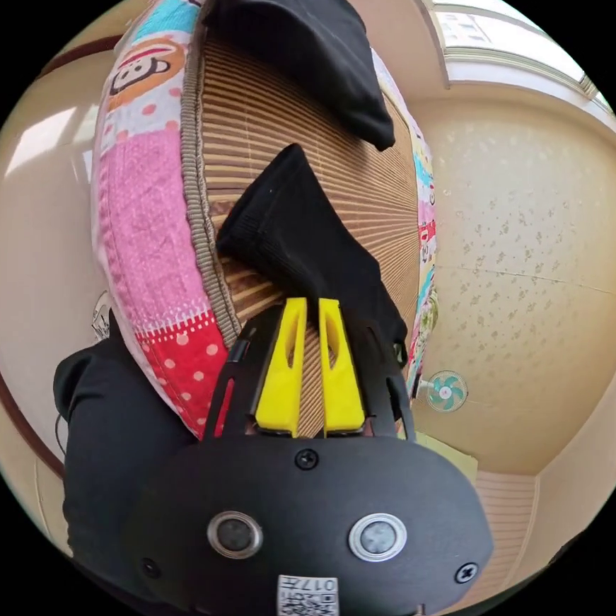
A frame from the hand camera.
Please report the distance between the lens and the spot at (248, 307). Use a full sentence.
From the lens, the spot at (248, 307) is about 6.5 inches away.

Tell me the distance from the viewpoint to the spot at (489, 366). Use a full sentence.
The distance between the lens and the spot at (489, 366) is 55.4 inches.

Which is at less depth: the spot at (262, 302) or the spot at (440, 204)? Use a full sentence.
The spot at (262, 302) and the spot at (440, 204) differ in depth, and the closer of them is the spot at (262, 302).

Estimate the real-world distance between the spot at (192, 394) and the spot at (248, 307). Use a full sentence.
The direct distance between the spot at (192, 394) and the spot at (248, 307) works out to 3.5 inches.

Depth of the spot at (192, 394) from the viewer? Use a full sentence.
The spot at (192, 394) has a depth from the camera of 5.6 inches.

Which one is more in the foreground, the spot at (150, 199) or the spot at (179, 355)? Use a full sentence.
From the camera's viewpoint, the closer of the spot at (150, 199) and the spot at (179, 355) is the spot at (150, 199).

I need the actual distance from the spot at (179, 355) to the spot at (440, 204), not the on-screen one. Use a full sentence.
The actual distance between the spot at (179, 355) and the spot at (440, 204) is close to 72.5 inches.

